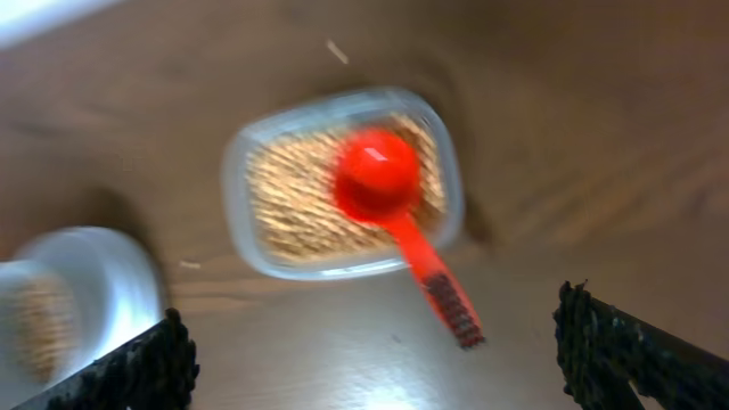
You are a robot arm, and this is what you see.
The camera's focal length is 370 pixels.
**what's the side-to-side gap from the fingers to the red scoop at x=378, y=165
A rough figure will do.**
1 cm to the right

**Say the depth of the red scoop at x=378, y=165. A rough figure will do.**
About 27 cm

